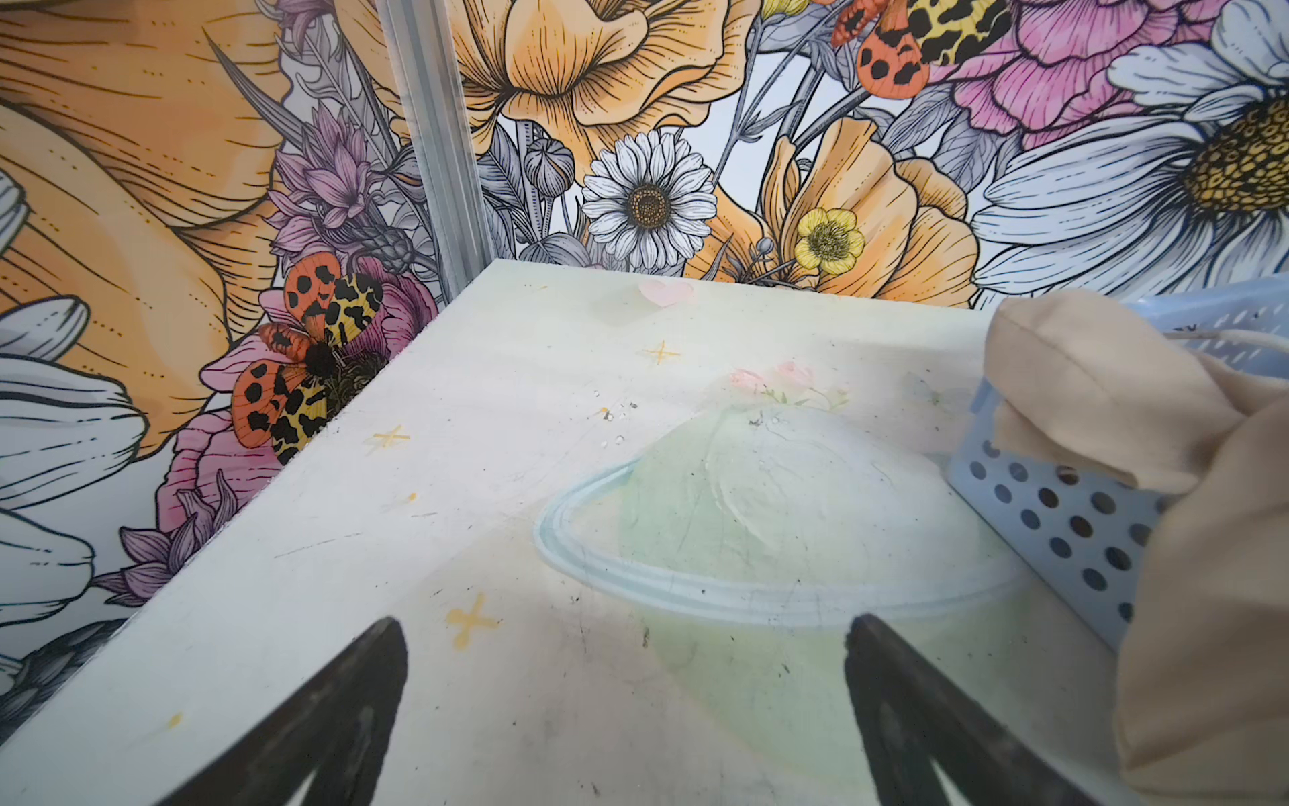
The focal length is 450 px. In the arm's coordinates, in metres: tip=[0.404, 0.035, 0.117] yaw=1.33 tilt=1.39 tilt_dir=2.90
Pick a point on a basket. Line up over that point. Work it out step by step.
Basket: pixel (1076, 522)
Going straight down, the gripper lands at: (626, 801)
Gap right in the image ≈ 0.195 m
Gap up in the image ≈ 0.076 m
Image right, in the arm's axes = (cos(yaw), sin(yaw)) = (cos(1.33), sin(1.33)) = (0.238, 0.971)
Image up, in the arm's axes = (-sin(yaw), cos(yaw)) = (-0.971, 0.238)
Move = gap right × image right + gap up × image up = 0.195 × (0.238, 0.971) + 0.076 × (-0.971, 0.238) = (-0.027, 0.207) m
Target = tip + move = (0.404, 0.035) + (-0.027, 0.207) = (0.377, 0.242) m
Length of the move = √((-0.027)² + 0.207²) = 0.209 m
Lined up before the move (within 0.02 m)? 0.209 ≥ 0.02, so no
